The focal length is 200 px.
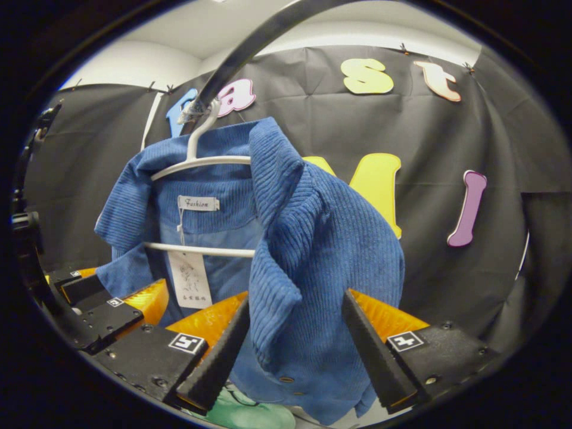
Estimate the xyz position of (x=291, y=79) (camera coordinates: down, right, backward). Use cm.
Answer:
(-64.9, 1.2, -61.9)

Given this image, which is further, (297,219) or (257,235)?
(257,235)

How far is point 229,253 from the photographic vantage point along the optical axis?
7.29 inches

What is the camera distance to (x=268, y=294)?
0.09m

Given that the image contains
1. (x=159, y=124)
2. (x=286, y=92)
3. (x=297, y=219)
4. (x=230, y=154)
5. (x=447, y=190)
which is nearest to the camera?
(x=297, y=219)

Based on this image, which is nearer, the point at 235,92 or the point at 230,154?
the point at 230,154

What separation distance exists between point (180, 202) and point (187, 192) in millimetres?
16

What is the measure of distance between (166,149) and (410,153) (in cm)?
64.8

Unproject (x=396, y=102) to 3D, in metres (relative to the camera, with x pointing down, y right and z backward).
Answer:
(-0.485, 0.409, -0.515)

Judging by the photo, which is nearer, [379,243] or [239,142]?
[379,243]

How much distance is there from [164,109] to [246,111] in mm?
625

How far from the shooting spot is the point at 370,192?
0.54 m

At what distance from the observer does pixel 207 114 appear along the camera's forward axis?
17.2cm

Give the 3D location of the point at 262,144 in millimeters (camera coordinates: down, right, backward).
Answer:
(-54, -16, -122)

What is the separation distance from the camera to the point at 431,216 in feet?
1.58

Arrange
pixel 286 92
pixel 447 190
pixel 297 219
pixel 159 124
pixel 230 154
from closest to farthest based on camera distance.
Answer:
pixel 297 219
pixel 230 154
pixel 447 190
pixel 286 92
pixel 159 124

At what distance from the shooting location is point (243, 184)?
183 millimetres

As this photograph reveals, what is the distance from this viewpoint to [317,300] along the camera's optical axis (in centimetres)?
13.2

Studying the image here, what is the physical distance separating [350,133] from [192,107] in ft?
1.77

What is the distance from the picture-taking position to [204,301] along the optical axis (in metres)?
0.21

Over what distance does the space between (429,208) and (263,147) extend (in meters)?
0.59

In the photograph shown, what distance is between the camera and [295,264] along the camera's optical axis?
0.12 metres

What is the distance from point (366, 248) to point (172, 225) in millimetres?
207
